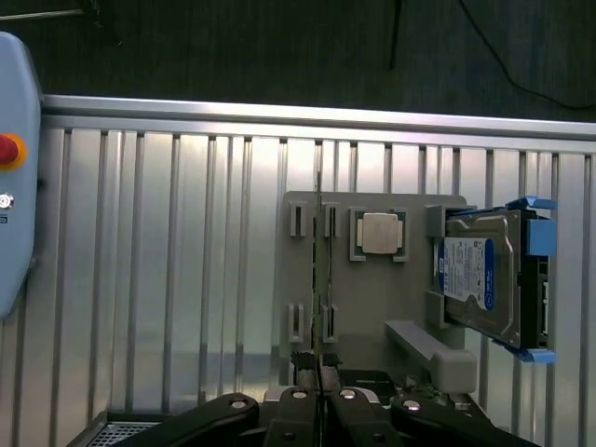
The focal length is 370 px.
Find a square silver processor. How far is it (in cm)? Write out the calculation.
Location: (382, 233)
Endpoints: (358, 233), (402, 233)
Size in the image = 402 − 358 = 44 px
Physical size ≈ 4.8 cm
Depth = focal length × physical size ÷ size in the image = 370 × 4.8 ÷ 44 = 40.4 cm
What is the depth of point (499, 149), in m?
0.426
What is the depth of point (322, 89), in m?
1.282
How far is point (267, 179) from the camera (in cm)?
41.1
